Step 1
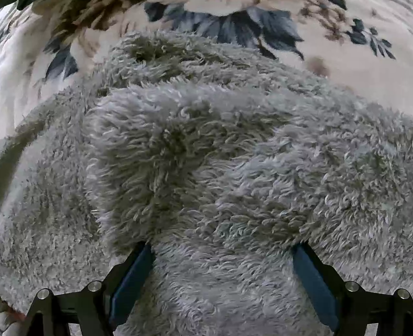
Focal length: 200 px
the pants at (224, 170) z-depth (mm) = 100
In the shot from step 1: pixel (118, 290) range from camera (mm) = 64
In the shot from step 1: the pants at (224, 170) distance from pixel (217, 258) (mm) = 49
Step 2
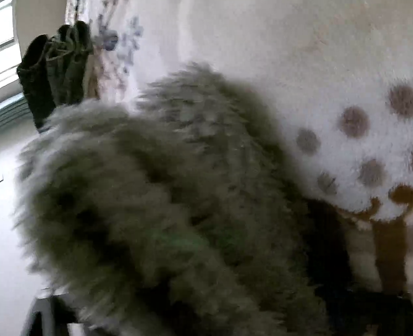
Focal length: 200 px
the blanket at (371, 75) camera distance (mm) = 52
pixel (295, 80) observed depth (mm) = 83
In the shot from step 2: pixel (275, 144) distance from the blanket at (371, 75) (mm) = 62
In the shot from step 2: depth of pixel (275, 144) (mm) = 102
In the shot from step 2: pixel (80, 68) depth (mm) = 344
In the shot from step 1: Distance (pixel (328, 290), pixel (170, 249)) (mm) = 84
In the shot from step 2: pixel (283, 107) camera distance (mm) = 93
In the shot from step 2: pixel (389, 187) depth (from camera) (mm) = 55
